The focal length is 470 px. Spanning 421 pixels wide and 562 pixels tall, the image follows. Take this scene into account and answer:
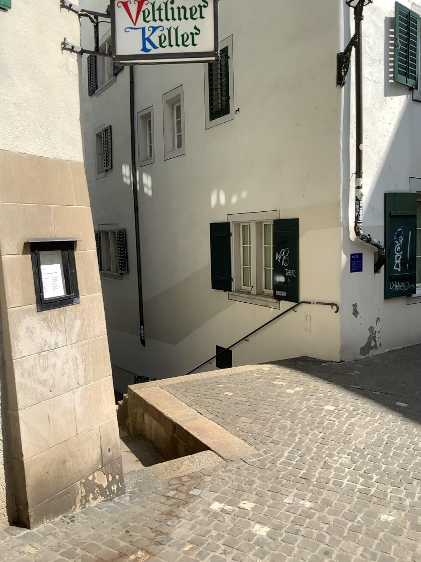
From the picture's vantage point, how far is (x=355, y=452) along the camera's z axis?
3.91 meters

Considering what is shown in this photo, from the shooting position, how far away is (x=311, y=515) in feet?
9.92

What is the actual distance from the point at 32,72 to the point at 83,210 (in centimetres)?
89

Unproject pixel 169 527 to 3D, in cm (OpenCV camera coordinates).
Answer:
(-26, 153, 290)

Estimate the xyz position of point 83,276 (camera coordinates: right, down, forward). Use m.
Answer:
(-0.87, -0.02, 3.19)

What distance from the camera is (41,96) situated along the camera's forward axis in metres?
2.90

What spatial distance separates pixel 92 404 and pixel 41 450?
17.8 inches

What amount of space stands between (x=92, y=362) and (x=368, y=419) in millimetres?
2846

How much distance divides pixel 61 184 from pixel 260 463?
265cm

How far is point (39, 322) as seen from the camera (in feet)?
9.43

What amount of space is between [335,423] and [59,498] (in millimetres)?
2658

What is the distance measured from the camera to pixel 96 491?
3189 mm

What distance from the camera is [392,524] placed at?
2.94 meters

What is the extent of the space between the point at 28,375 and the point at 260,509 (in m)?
1.73

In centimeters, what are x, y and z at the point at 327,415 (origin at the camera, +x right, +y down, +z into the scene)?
(117, 138, 476)

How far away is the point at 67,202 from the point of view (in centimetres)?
309

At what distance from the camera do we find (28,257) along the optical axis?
2824mm

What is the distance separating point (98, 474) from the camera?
3229 millimetres
